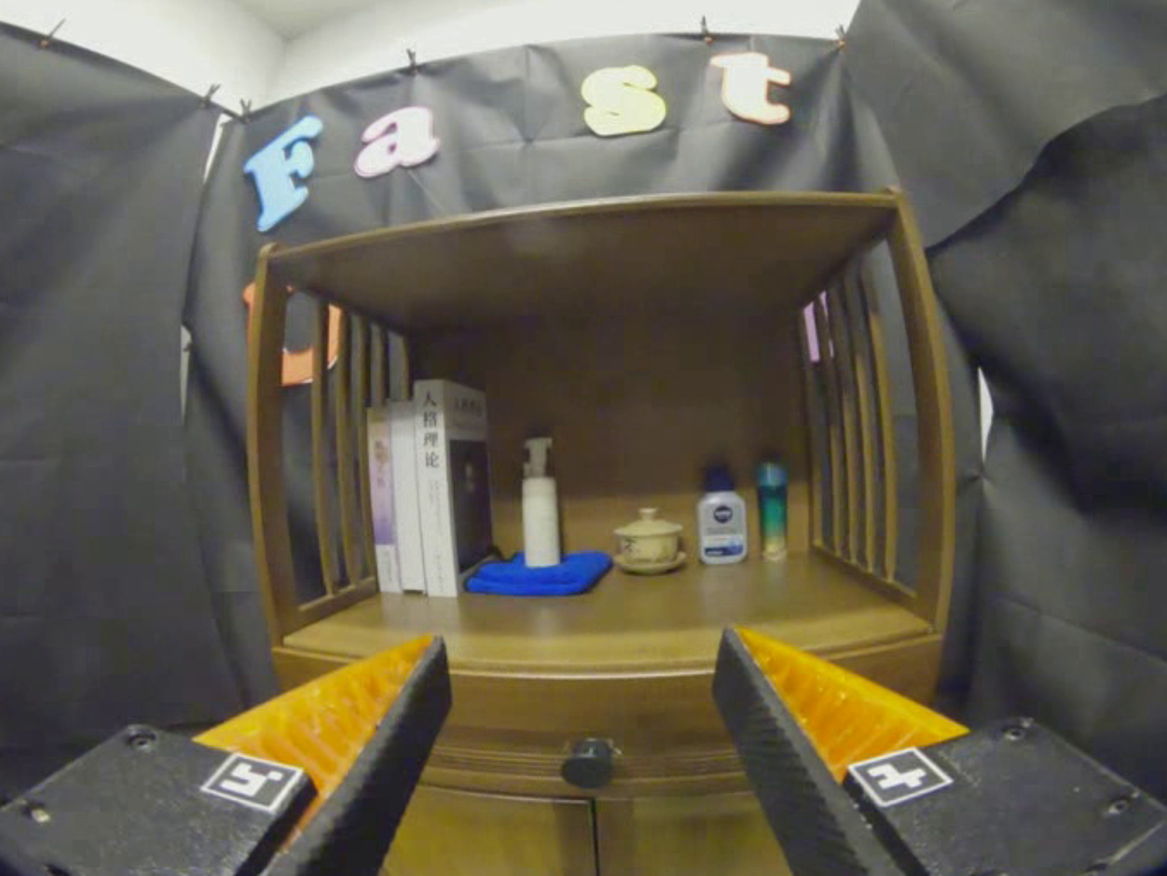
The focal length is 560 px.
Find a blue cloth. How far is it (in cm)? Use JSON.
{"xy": [504, 578], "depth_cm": 58.3}
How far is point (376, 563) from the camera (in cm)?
58.0
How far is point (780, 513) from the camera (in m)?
0.65
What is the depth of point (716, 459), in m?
0.69
